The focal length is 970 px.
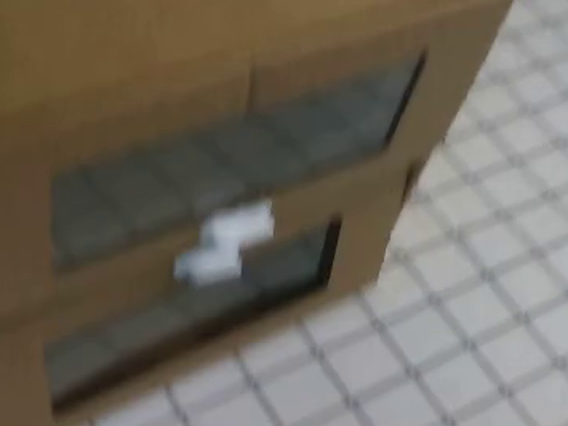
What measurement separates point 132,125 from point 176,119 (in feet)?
0.060

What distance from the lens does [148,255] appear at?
0.443m

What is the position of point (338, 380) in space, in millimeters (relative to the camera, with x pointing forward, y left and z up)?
(592, -33, -102)

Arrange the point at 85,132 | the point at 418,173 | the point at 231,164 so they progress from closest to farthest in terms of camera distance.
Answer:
the point at 85,132
the point at 231,164
the point at 418,173

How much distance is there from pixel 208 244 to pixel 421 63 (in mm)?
131

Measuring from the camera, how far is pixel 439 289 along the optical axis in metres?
0.646

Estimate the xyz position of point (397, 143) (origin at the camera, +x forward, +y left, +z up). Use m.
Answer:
(0.494, -0.058, 0.036)

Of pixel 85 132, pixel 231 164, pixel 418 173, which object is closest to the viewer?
pixel 85 132

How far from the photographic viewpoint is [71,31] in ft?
1.157

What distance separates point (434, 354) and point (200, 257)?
0.211 m

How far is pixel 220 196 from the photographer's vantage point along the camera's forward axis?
444mm

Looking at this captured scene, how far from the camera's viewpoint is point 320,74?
39.8 cm

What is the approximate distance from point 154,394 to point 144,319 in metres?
0.081

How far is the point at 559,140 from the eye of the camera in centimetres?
74.6

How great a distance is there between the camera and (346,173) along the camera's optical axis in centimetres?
49.1

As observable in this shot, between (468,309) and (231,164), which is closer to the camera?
(231,164)

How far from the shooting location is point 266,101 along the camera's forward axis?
39.2cm

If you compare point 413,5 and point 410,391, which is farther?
point 410,391

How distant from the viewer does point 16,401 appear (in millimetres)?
481

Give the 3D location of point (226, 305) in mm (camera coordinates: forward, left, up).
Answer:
(545, 32, -52)

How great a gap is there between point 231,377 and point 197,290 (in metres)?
0.092

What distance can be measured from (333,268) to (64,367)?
17.0 cm
